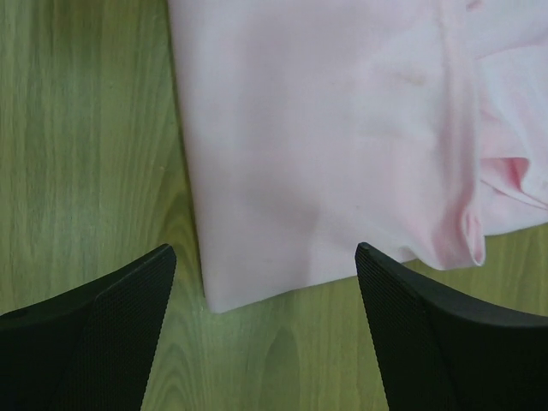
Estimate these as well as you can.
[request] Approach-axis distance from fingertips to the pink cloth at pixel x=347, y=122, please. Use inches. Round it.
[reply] ~4 inches.
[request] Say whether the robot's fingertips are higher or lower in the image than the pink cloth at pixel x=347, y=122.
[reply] Lower.
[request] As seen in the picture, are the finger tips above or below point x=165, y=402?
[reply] Above.
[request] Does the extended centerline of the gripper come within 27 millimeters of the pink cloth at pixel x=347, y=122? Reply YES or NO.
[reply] NO.
